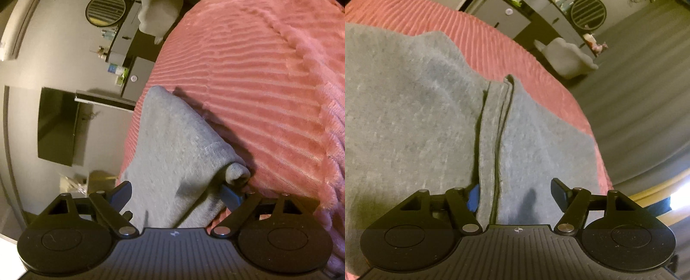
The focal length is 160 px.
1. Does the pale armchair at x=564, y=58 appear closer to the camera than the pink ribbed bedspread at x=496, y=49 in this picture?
No
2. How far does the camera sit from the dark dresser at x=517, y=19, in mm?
956 mm
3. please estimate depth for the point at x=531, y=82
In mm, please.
349 mm
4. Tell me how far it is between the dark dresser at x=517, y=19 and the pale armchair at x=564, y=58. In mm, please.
471 mm
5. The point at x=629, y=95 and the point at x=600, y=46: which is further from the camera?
The point at x=600, y=46
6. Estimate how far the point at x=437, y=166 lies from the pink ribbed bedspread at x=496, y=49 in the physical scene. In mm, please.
278 mm
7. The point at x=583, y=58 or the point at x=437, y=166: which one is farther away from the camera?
The point at x=583, y=58
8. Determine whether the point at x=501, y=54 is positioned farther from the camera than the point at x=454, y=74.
Yes
